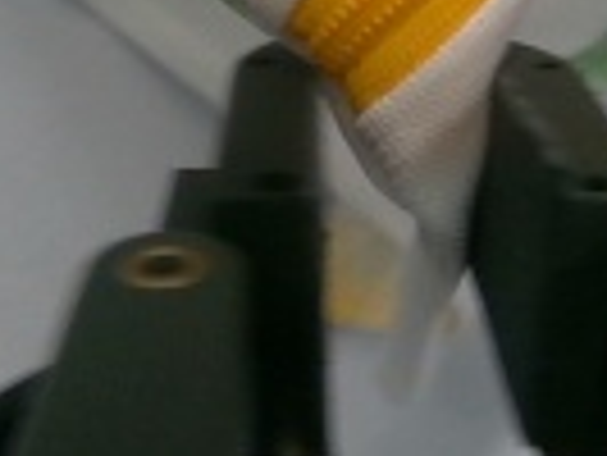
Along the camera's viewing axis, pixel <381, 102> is 4.4 in out.
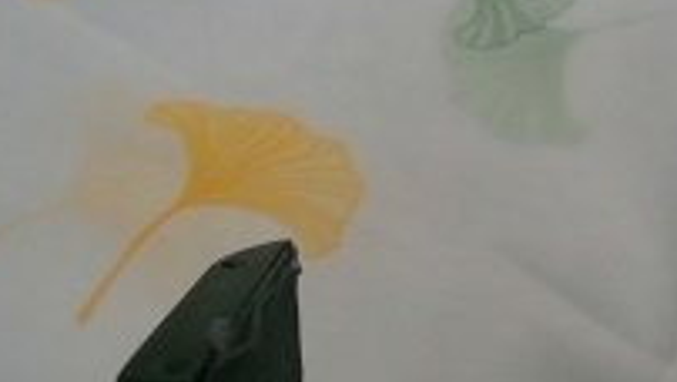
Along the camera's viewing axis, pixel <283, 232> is 6.8 in out.
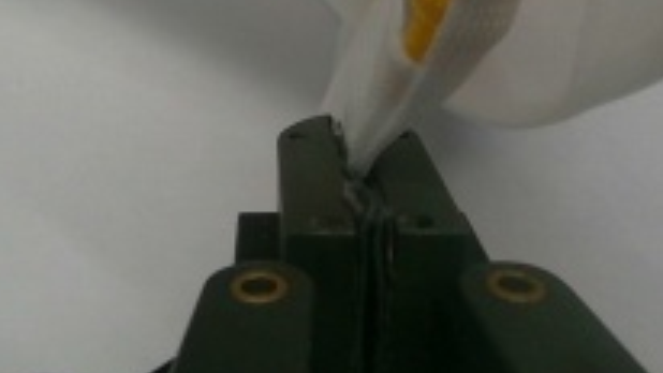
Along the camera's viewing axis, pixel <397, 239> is 3.2 in out.
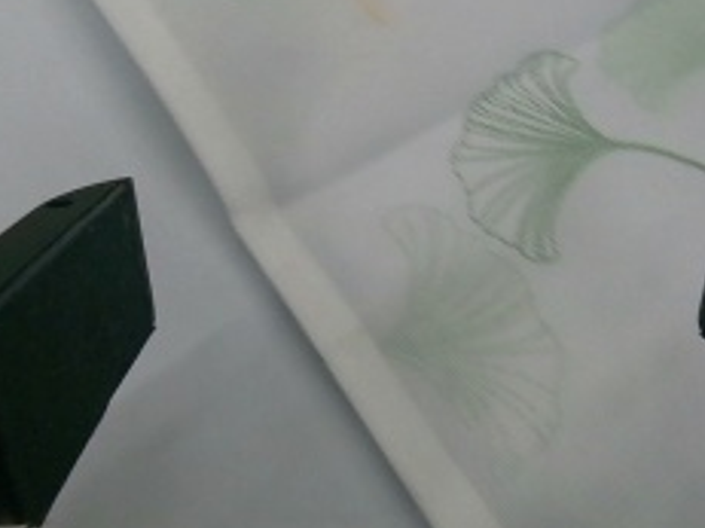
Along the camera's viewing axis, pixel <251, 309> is 5.2 in out.
